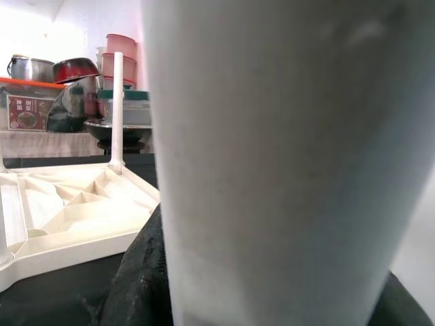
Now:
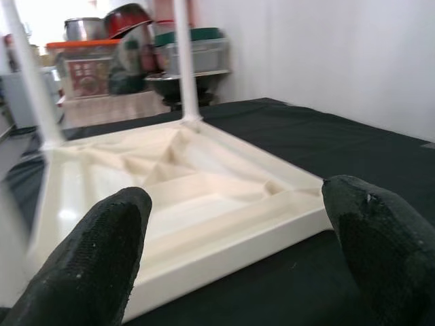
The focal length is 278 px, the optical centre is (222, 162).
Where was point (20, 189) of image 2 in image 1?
out of view
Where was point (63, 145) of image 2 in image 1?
[3, 171]
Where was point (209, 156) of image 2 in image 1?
[122, 191]
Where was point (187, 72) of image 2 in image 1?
[117, 125]
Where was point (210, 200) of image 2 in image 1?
[114, 217]
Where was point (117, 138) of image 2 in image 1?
[52, 171]
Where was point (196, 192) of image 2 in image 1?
[105, 212]
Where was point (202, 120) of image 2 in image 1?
[124, 165]
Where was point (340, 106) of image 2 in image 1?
hidden
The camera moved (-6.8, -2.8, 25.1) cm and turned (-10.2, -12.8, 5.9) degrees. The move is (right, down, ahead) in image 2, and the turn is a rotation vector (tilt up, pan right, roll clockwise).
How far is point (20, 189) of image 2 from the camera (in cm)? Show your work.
In image 1: out of view, so can't triangulate
Depth by eye ≈ 47.6 cm
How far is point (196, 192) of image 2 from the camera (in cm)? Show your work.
In image 1: (105, 212)
Lens distortion: small
With the camera's turn undone = (105, 212) rotated by (10.2, 12.8, -5.9) degrees = (177, 168)
Disparity in y = 168 - 192 = -24 px
Pixels from centre = 168 - 162 = 6 px
Depth = (focal length × move down - pixels from centre × move ahead) / disparity = (278 × (-2.8) - 6 × 25.1) / (-24) = (-778.4 - 150.6) / (-24) = -929 / (-24) = 38.7 cm
